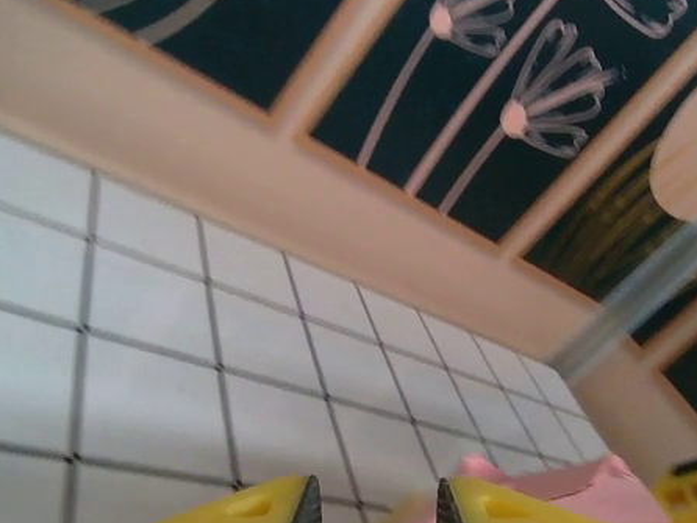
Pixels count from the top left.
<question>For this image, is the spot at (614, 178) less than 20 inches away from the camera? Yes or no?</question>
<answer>No.</answer>
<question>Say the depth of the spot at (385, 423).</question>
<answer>20.9 inches.</answer>
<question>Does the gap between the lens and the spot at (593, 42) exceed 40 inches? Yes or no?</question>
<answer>No.</answer>
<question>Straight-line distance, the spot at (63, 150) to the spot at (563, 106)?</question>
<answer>20.3 inches.</answer>
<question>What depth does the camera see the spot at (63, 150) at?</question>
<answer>21.5 inches.</answer>
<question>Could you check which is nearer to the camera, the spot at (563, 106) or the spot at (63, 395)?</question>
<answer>The spot at (63, 395).</answer>
